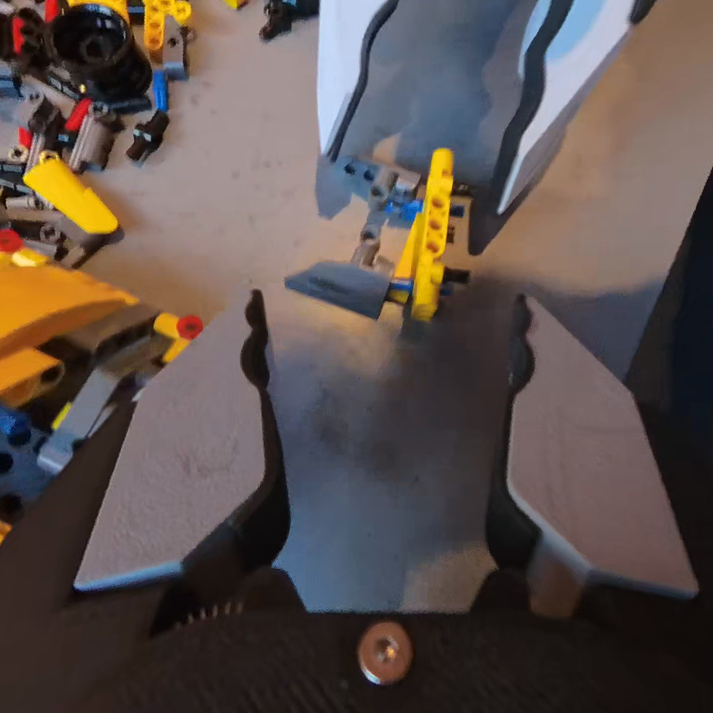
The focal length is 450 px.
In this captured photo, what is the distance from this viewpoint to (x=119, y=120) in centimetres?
18.3

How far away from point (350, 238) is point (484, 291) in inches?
2.29

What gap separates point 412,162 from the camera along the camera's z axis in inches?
7.40

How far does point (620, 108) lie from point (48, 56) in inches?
9.63

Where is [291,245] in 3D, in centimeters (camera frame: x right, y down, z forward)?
(-2.5, -4.6, 18.1)

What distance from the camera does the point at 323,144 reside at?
15.0cm

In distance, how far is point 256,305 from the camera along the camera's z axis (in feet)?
0.41

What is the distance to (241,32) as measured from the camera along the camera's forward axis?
0.20 metres

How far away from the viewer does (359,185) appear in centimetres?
18.4

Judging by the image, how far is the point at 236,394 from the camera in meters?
0.09

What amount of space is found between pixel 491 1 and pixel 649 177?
11.1 centimetres

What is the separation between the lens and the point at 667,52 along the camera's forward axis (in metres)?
0.20

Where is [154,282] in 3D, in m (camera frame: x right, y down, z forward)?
(-0.076, -0.029, 0.178)

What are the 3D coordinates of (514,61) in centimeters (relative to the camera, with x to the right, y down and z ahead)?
(7.3, -13.7, 19.7)

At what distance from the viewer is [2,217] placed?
16.2cm
